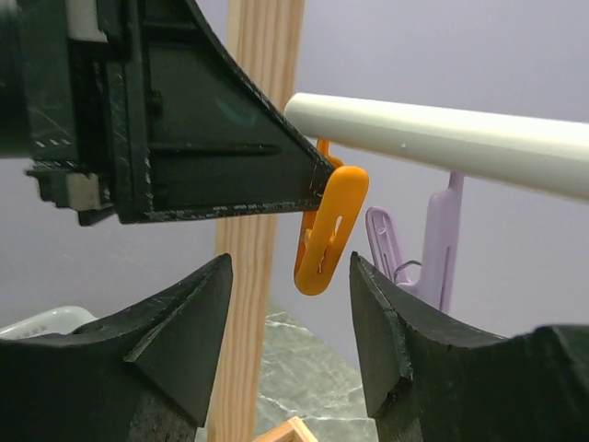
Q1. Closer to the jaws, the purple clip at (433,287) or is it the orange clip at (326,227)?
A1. orange clip

